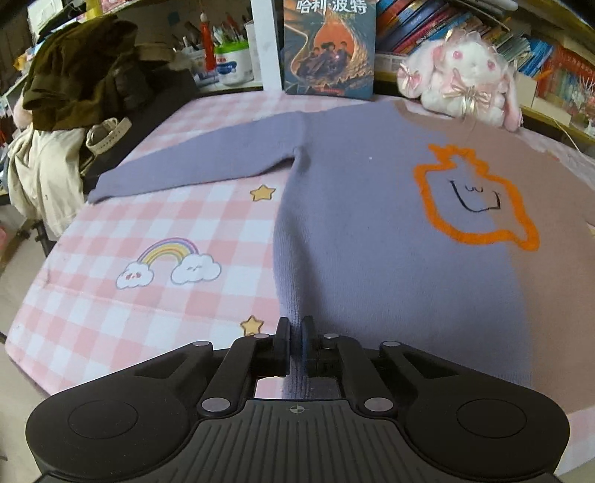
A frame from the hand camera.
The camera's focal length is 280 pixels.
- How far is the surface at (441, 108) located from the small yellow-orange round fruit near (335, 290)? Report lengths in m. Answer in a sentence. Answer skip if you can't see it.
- skip
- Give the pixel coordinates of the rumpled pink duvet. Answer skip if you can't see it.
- skip
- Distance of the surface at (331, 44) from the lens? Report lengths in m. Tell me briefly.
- Somewhere near 0.374 m.
